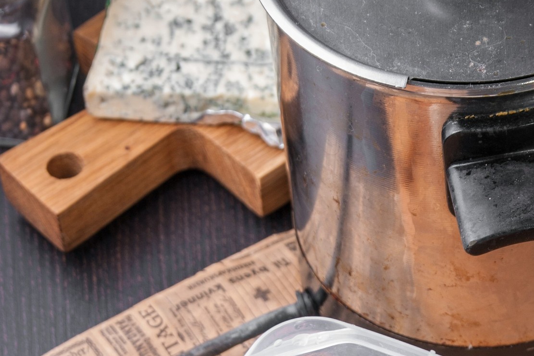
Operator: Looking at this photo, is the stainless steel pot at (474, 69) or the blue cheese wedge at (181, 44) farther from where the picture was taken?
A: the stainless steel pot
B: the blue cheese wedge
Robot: B
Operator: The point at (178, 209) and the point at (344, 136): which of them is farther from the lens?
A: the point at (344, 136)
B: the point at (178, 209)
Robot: B
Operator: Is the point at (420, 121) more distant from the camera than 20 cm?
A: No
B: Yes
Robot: B
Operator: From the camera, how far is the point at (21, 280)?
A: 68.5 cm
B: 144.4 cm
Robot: A
